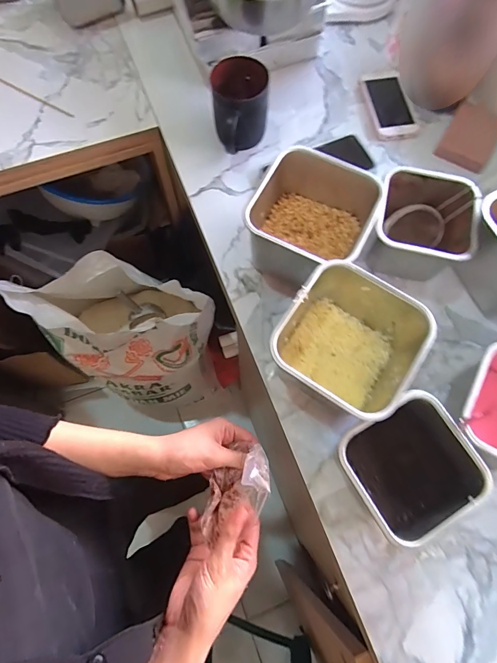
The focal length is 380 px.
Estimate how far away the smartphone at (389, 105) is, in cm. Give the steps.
Opposite edges: (375, 74), (399, 138)
Physical size across the view ≈ 11.2 cm
Size in pixels = √((399 − 375)² + (138 − 74)²) = 68 px
Distance = focal length × physical size / size in pixels = 380 × 11.2 / 68 = 62.6 cm
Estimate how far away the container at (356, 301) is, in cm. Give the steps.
Opposite edges: (291, 303), (415, 377)
Physical size across the view ≈ 16.4 cm
Size in pixels = √((415 − 291)² + (377 − 303)²) = 144 px
Distance = focal length × physical size / size in pixels = 380 × 16.4 / 144 = 43.3 cm
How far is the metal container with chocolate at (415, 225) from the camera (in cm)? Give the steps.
Opposite edges: (436, 172), (414, 280)
Physical size across the view ≈ 14.5 cm
Size in pixels = √((436 − 414)² + (280 − 172)²) = 110 px
Distance = focal length × physical size / size in pixels = 380 × 14.5 / 110 = 50.1 cm
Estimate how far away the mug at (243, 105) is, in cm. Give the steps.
Opposite edges: (237, 55), (247, 150)
Physical size across the view ≈ 14.1 cm
Size in pixels = √((247 − 237)² + (150 − 55)²) = 96 px
Distance = focal length × physical size / size in pixels = 380 × 14.1 / 96 = 55.8 cm
